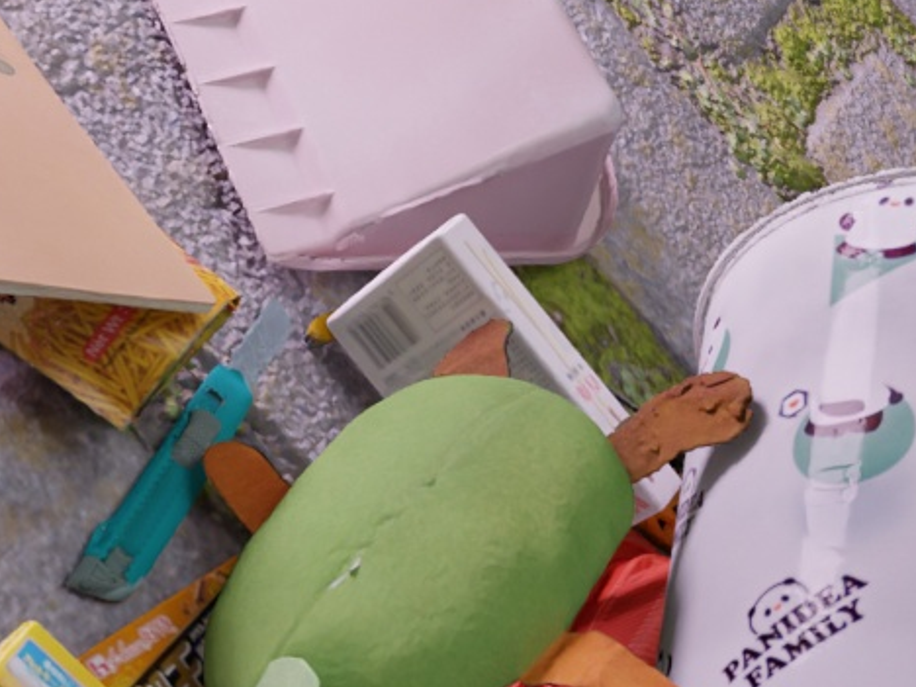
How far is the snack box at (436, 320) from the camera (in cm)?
81.0
